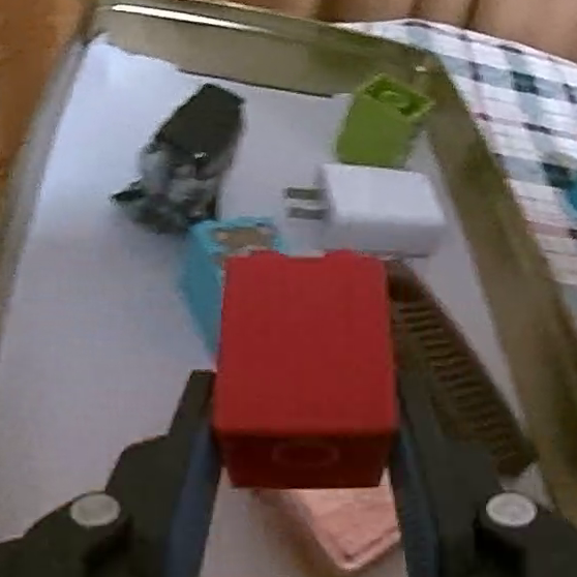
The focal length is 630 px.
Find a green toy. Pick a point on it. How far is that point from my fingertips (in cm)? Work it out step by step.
Where the fingertips would meet: at (301, 397), depth: about 13.1 cm
Green toy: at (386, 111), depth: about 29.1 cm
Ahead = object depth - fingertip depth = 29.1 - 13.1 = 16.0 cm
Right of the fingertips: about 3.9 cm
Down from the fingertips: about -9.2 cm
Total distance = sqrt(ahead^2 + right^2 + down^2) = sqrt(16.0^2 + 3.9^2 + (-9.2)^2) = 18.9 cm
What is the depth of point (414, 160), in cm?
33.2
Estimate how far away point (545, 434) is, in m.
0.213
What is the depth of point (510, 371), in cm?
24.1
